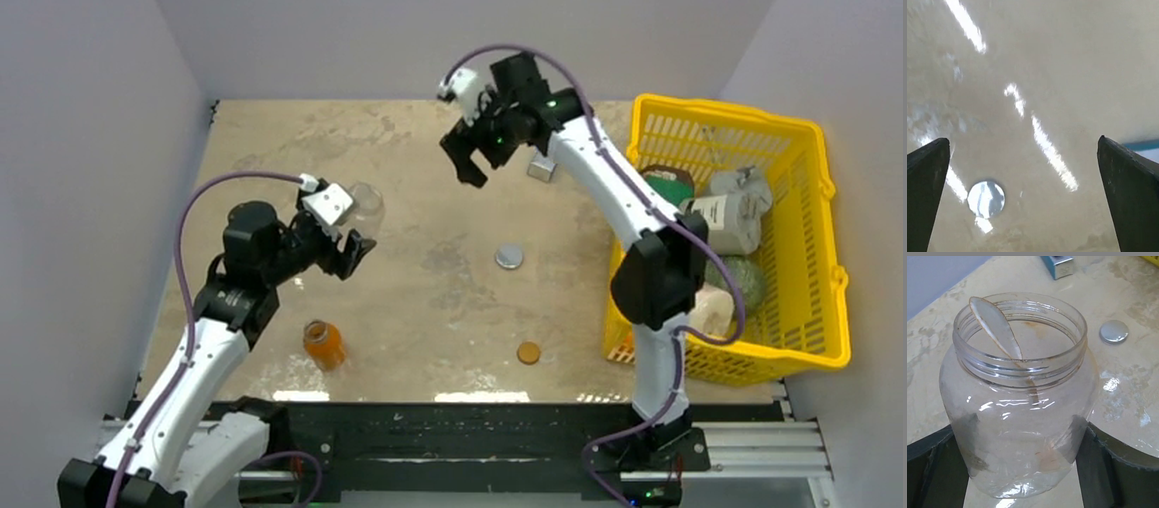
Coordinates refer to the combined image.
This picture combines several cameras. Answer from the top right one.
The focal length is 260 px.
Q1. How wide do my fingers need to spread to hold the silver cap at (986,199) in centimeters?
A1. 5.4 cm

